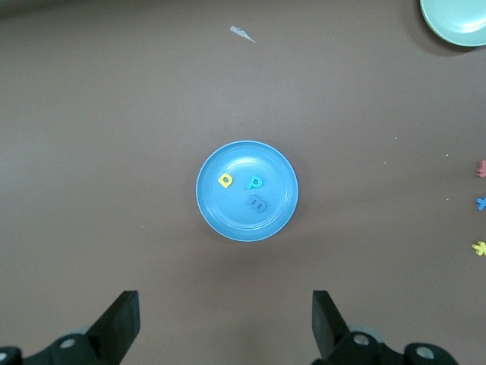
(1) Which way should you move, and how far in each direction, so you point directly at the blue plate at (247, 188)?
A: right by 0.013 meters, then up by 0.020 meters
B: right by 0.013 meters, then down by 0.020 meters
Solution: A
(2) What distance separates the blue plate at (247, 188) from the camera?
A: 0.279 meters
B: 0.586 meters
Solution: B
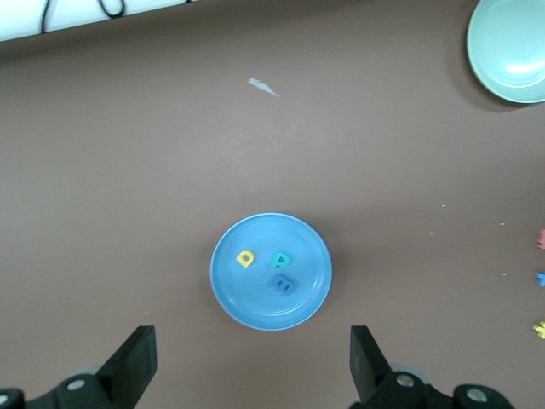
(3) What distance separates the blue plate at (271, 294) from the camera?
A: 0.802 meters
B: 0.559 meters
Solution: B
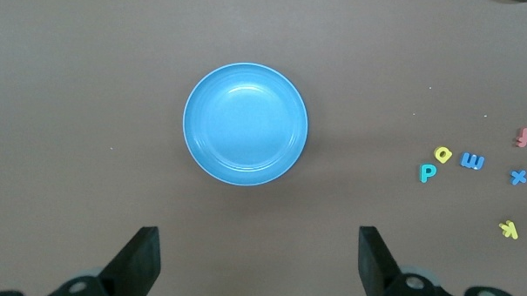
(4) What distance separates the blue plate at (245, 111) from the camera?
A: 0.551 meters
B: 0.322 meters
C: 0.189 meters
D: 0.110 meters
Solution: A
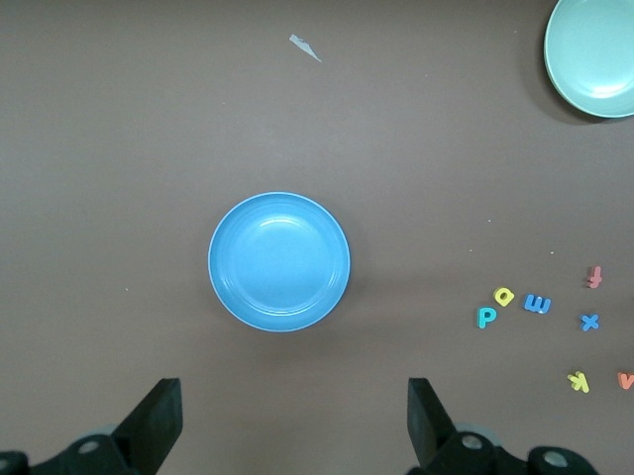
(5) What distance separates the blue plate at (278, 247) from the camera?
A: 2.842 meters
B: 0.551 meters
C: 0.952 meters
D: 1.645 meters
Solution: B
